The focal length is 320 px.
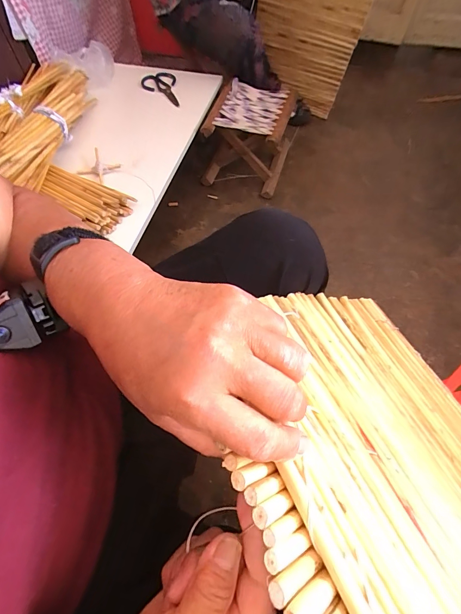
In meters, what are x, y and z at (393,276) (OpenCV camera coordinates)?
(0.431, -0.083, 0.849)

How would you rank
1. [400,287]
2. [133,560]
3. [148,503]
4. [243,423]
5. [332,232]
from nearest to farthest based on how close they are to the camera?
[243,423] < [133,560] < [148,503] < [400,287] < [332,232]

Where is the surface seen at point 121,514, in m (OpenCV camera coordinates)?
(-0.085, 0.162, 0.261)

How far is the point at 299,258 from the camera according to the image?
1.088ft

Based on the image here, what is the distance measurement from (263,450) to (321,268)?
0.238 metres

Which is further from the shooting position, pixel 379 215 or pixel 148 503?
pixel 379 215

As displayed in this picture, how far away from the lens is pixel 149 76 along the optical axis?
94.5 centimetres

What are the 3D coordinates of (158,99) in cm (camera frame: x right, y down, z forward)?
(-21.4, -62.1, 93.5)

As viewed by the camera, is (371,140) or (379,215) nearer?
(379,215)

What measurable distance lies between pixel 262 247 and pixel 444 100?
4.826 feet

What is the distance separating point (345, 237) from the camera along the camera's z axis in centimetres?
92.0

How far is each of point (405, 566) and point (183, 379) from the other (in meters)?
0.168

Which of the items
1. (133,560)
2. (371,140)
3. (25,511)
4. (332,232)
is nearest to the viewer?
(25,511)

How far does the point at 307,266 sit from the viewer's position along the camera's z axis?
334 mm

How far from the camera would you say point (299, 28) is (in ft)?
3.262

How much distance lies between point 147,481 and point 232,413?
198 mm

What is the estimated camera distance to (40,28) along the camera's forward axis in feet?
3.278

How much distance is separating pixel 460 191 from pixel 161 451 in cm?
117.2

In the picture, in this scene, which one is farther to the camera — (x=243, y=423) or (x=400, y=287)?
(x=400, y=287)

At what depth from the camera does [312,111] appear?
114.1 centimetres

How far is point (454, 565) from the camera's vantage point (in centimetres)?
21.3

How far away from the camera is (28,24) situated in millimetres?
930

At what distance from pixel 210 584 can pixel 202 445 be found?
0.233ft
